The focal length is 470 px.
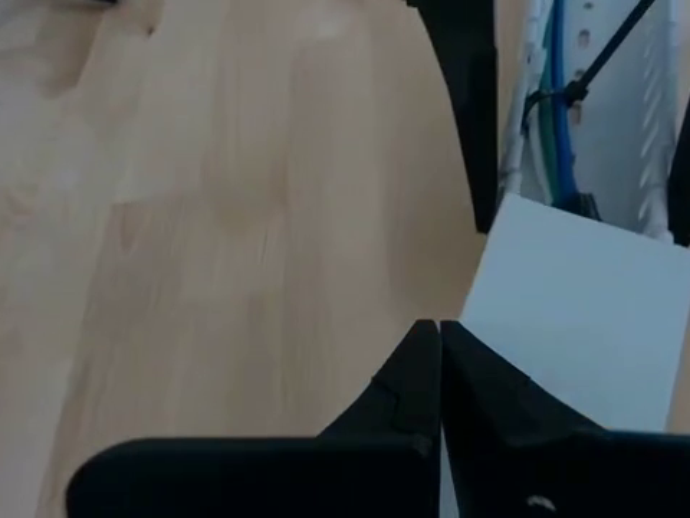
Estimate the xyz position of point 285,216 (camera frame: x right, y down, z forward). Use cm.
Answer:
(-2.6, -1.9, 21.3)

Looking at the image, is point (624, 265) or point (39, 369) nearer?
point (624, 265)

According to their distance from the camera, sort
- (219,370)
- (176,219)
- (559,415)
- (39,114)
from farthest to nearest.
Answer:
(39,114) → (176,219) → (219,370) → (559,415)

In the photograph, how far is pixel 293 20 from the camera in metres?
0.28

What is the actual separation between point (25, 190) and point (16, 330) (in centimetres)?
8.2

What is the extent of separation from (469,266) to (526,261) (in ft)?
0.19

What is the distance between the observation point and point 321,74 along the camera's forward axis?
0.828 ft

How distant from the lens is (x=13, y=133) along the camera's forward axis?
0.922ft

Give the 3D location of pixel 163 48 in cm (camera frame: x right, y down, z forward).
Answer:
(-10.9, -12.7, 29.2)

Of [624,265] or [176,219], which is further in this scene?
[176,219]

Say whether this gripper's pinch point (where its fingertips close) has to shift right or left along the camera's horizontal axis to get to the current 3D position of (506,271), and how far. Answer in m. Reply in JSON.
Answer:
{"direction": "right", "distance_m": 0.024}

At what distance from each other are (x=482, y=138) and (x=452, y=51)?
25 mm

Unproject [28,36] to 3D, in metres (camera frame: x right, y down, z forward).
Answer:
(-0.209, -0.147, 0.327)

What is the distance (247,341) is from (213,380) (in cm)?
1.9

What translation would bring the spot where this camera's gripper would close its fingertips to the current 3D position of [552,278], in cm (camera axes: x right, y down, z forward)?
(3.6, -1.4, 1.4)

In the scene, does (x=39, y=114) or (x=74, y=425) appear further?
(x=39, y=114)

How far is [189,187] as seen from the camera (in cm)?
23.3

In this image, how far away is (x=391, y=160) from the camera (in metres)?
0.21

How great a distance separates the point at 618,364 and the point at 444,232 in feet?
0.31

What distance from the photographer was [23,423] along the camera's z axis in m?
0.19

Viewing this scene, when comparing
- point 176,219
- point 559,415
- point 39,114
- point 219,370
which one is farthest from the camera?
point 39,114

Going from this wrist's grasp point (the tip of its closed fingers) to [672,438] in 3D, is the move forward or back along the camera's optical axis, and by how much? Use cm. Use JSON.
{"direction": "back", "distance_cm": 7.3}

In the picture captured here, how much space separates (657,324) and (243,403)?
0.14 metres

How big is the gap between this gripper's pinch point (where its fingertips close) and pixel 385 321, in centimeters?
7.0

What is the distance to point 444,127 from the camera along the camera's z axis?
0.714 ft

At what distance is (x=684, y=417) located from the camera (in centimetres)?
13.9

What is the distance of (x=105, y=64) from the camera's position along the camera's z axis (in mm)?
296
